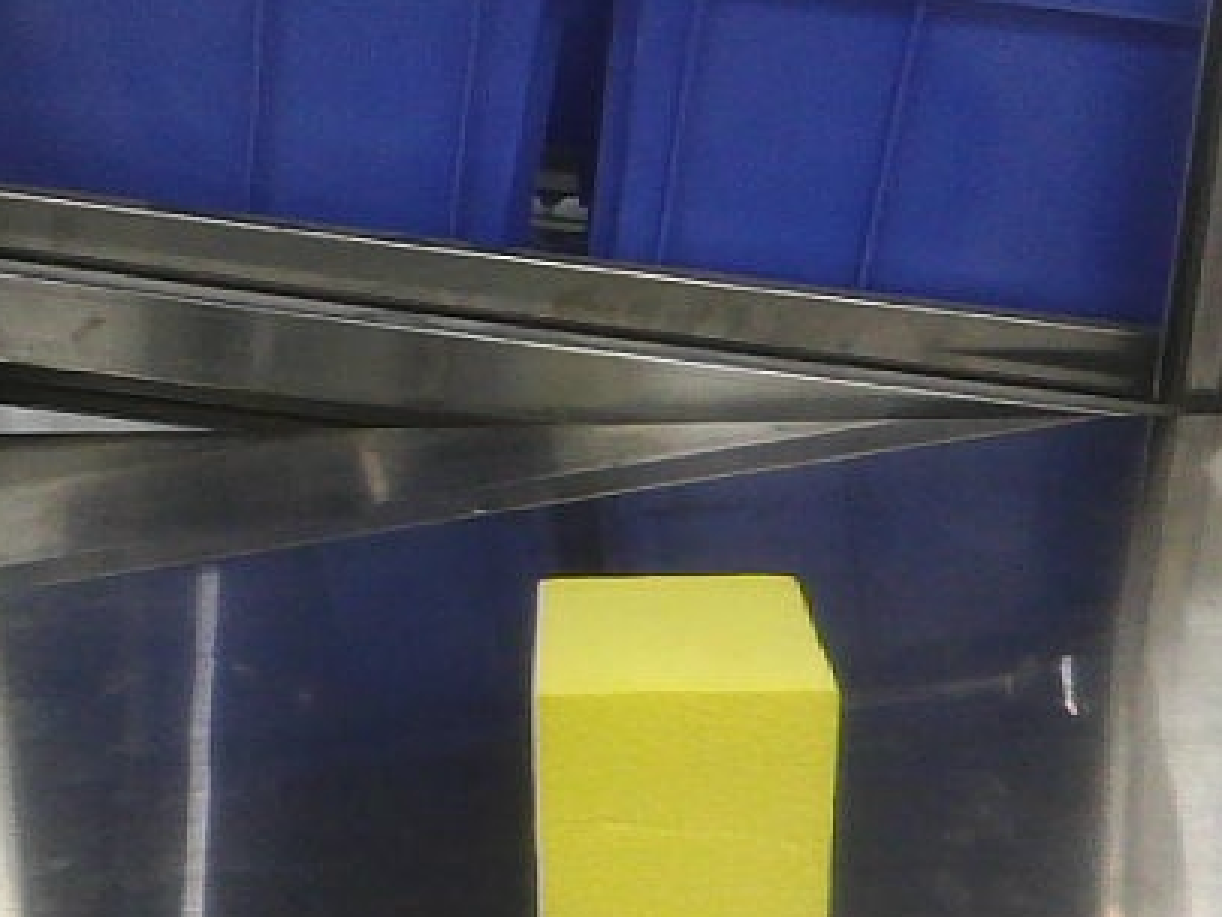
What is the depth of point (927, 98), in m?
0.700
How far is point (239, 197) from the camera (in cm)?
73.4
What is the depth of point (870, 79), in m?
0.694
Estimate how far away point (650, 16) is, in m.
0.686
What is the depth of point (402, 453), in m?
0.681
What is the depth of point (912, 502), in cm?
76.4
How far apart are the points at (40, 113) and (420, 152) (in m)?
0.184
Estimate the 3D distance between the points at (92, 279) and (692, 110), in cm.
29.0
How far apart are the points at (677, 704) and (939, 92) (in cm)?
51.6
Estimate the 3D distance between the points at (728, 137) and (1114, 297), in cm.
21.0
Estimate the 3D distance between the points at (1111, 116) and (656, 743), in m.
0.546
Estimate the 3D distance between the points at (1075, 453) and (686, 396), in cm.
23.2
